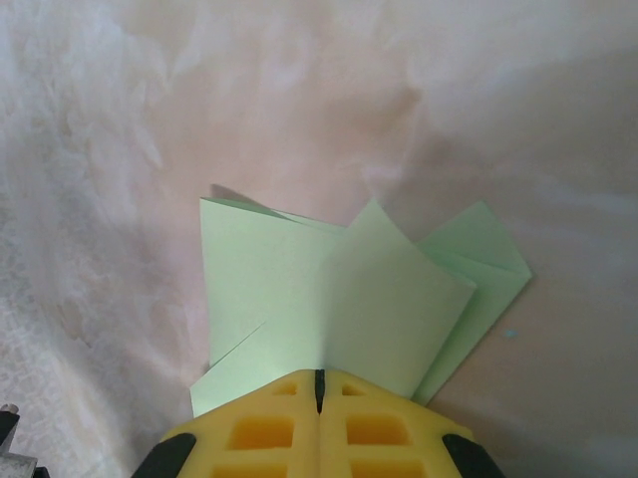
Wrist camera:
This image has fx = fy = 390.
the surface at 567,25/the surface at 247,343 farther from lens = surface at 247,343
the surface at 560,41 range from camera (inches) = 2.0
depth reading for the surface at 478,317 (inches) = 2.7
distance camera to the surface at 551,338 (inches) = 2.4
